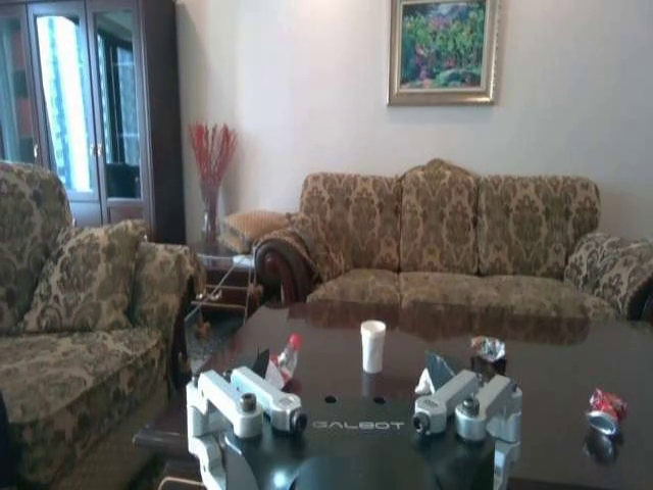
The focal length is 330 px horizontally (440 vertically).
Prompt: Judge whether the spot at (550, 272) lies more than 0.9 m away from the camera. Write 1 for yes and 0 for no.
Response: 1

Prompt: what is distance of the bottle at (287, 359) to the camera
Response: About 0.87 m

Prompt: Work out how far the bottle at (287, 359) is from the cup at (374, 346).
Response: About 0.24 m

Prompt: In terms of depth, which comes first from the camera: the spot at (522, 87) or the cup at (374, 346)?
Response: The cup at (374, 346)

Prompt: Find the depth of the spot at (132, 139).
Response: About 2.58 m

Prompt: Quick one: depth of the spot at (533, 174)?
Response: About 2.48 m

